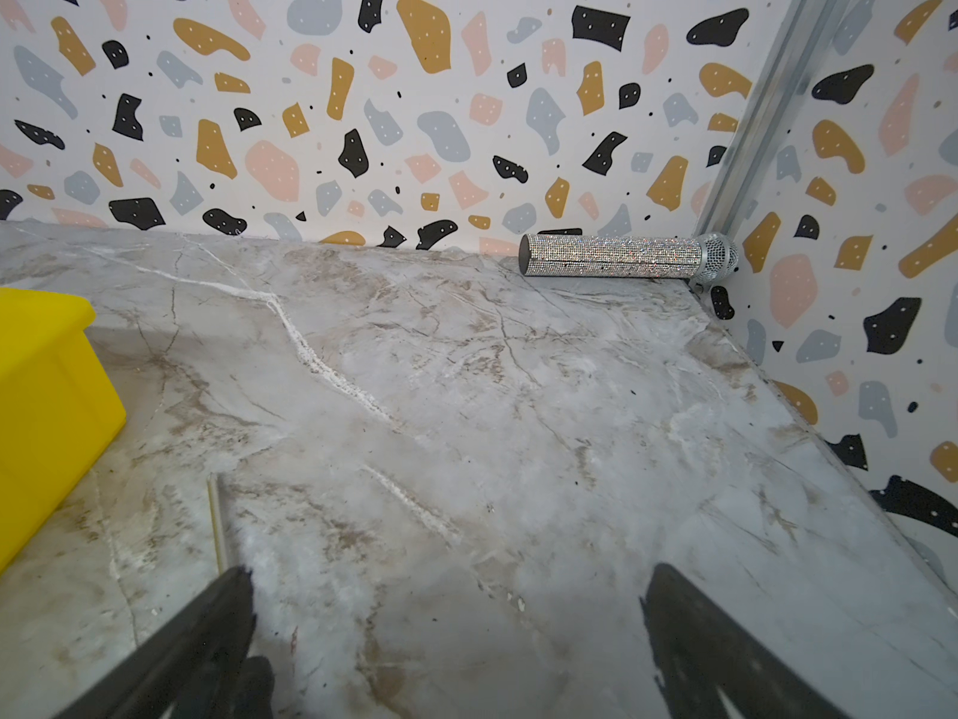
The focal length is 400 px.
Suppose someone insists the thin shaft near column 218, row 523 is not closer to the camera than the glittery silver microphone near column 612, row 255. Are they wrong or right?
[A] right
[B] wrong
B
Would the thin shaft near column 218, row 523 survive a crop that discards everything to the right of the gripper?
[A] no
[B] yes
B
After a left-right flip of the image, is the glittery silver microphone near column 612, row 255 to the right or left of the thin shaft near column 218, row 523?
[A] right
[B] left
B
